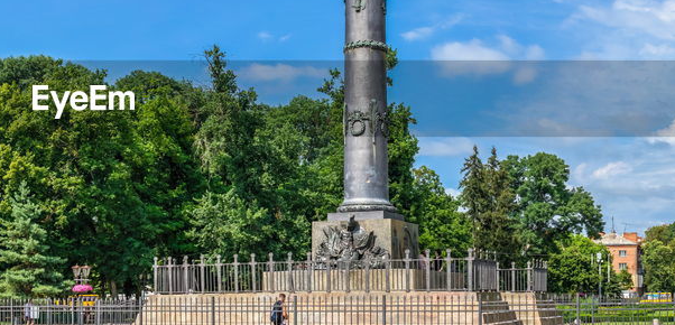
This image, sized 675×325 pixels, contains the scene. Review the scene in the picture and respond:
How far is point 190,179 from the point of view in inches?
2265

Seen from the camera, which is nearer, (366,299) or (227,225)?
(366,299)

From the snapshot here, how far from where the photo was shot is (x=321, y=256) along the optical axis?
112ft

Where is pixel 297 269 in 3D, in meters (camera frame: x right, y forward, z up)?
(-1.20, 33.20, -3.16)

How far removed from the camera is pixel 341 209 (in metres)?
35.4

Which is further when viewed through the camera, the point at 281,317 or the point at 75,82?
the point at 75,82

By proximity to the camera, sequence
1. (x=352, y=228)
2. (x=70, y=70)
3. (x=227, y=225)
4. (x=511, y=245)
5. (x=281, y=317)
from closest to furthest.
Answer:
(x=281, y=317), (x=352, y=228), (x=227, y=225), (x=70, y=70), (x=511, y=245)

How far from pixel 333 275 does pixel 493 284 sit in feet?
15.5

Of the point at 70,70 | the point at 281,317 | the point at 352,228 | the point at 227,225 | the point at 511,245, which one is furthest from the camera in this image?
the point at 511,245

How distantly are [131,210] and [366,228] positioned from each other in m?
21.4

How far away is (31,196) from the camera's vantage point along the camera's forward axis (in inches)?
1964

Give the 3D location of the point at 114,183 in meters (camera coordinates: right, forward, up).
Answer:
(-10.47, 51.84, -1.00)

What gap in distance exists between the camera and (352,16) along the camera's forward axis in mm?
35468

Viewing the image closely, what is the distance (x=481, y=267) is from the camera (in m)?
32.4

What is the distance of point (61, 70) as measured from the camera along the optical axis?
58.8m

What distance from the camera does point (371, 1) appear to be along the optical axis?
116ft

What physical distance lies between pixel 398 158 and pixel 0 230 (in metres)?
19.9

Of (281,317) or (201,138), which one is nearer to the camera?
(281,317)

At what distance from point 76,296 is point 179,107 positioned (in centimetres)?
1496

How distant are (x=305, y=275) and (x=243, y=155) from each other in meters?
21.0

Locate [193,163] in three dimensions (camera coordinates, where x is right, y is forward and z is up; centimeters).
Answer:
(-750, 5769, -4)

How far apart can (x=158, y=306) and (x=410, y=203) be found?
27.9 metres

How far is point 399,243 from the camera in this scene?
34.6 m
